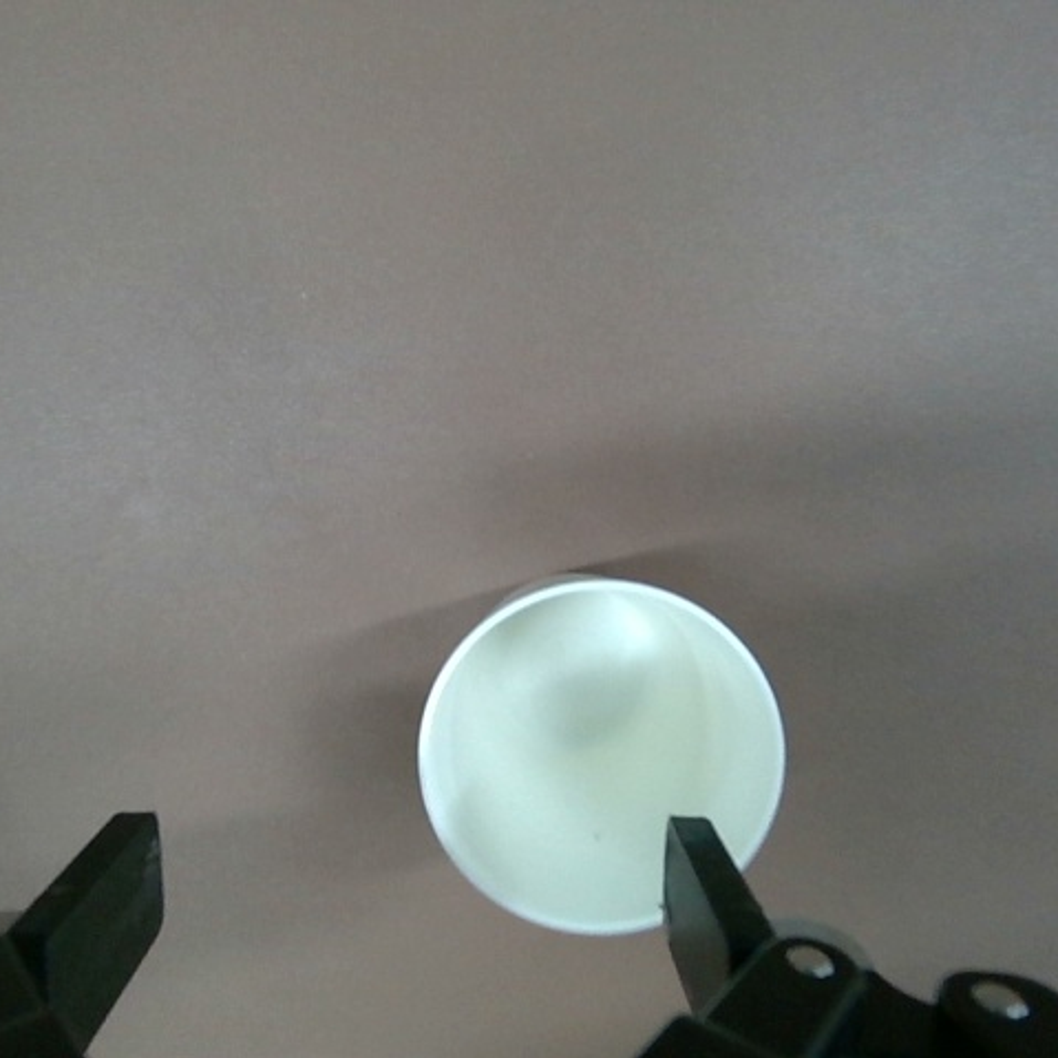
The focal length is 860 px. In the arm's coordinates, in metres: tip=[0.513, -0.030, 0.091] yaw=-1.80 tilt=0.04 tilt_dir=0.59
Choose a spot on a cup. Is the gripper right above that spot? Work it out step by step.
Cup: at (599, 712)
Where the gripper would land: (423, 815)
Gap right in the picture ~ 0.048 m
Gap up in the picture ~ 0.003 m
Picture right, in the arm's axes = (cos(yaw), sin(yaw)) = (cos(-1.80), sin(-1.80)) = (-0.227, -0.974)
Picture up, in the arm's axes = (-sin(yaw), cos(yaw)) = (0.974, -0.227)
Move = gap right * picture right + gap up * picture up = 0.048 * (-0.227, -0.974) + 0.003 * (0.974, -0.227) = (-0.008, -0.047) m
New position = tip + move = (0.513, -0.030) + (-0.008, -0.047) = (0.505, -0.077) m
Distance to move = sqrt((-0.008)**2 + (-0.047)**2) = 0.048 m
Lined up (within 0.02 m)? 0.048 >= 0.02, so no
